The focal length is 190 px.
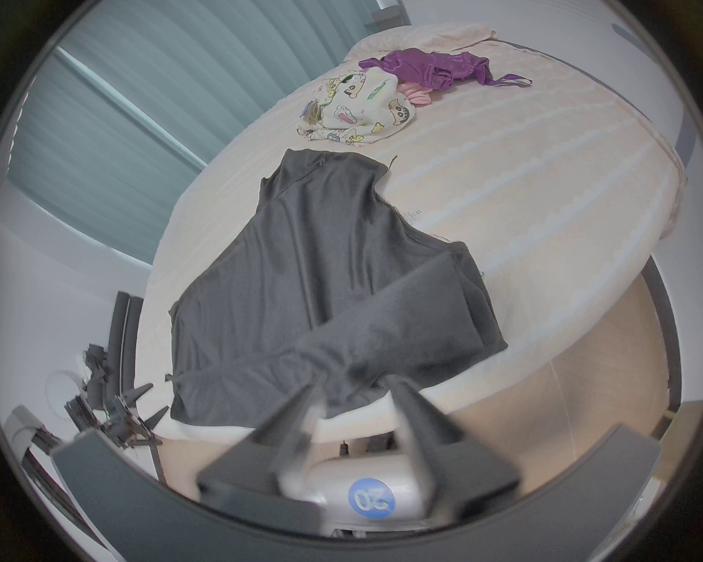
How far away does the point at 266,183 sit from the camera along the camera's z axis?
1.140 ft

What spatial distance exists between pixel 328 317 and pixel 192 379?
32.1cm

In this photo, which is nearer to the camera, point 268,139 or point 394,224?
point 394,224

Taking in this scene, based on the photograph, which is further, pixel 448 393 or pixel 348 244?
pixel 348 244

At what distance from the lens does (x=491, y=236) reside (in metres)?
0.16

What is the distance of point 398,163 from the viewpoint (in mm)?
246

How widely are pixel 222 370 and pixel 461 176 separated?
0.43m

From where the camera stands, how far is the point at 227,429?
21.2 cm

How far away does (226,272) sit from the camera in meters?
0.32

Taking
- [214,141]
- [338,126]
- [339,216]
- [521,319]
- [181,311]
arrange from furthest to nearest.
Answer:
[214,141], [181,311], [338,126], [339,216], [521,319]

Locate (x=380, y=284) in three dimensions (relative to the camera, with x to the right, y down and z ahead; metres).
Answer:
(0.029, 0.003, 0.189)

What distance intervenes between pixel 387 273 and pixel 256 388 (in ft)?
0.70

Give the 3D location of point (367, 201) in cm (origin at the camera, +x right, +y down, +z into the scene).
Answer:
(2.0, -10.2, 23.3)

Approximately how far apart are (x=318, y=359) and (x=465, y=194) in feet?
0.77

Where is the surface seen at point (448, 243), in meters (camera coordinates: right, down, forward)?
(0.099, -0.039, 0.180)

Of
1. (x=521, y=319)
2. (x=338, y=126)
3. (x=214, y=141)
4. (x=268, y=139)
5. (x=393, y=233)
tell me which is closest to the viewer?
(x=521, y=319)

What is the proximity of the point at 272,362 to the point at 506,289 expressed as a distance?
0.854 feet

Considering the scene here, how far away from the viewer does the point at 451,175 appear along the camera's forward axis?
0.20 metres

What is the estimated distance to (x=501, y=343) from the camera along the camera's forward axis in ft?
0.42

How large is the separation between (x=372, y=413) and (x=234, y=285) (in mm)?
289

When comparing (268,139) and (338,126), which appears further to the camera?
(268,139)

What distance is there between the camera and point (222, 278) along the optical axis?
1.065 feet

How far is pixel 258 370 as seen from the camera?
8.43 inches
